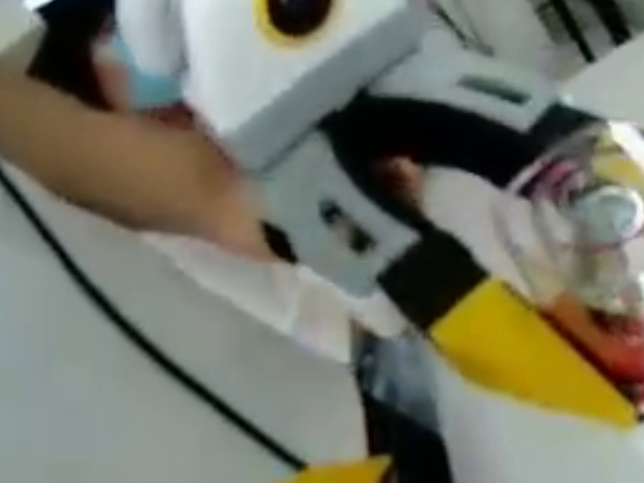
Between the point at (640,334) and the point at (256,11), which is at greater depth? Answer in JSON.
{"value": "point at (256,11)"}
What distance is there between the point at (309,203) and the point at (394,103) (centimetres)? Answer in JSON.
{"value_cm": 4.7}
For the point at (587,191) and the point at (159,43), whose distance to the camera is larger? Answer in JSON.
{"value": "point at (159,43)"}
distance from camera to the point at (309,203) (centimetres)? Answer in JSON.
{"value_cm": 15.7}
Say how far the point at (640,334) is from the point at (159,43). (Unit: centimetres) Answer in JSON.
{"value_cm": 15.9}
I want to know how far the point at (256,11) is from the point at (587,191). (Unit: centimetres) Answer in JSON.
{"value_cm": 10.2}
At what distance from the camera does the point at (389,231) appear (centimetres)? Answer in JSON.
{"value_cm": 13.8}
